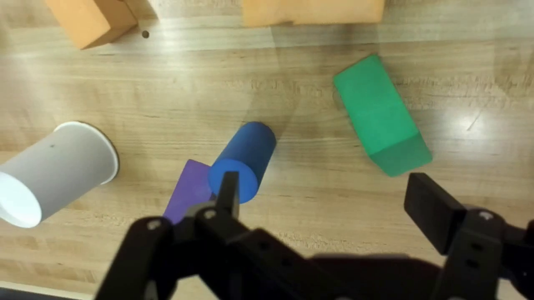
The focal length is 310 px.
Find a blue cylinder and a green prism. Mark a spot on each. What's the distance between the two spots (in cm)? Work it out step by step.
Blue cylinder: pixel (245, 155), depth ≈ 21.6 cm
Green prism: pixel (388, 132), depth ≈ 20.7 cm
Gap in the image plane ≈ 9.9 cm
Depth gap = 21.6 − 20.7 = 0.9 cm
Straight-line distance = √(gap in the image plane² + depth gap²) = √(9.9² + 0.9²) = 9.9 cm
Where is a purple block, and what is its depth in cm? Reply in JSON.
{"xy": [192, 193], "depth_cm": 29.5}
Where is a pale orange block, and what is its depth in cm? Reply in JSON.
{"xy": [95, 21], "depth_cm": 23.0}
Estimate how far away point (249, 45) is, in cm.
25.2
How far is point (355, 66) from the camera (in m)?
0.234
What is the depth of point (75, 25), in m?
0.234
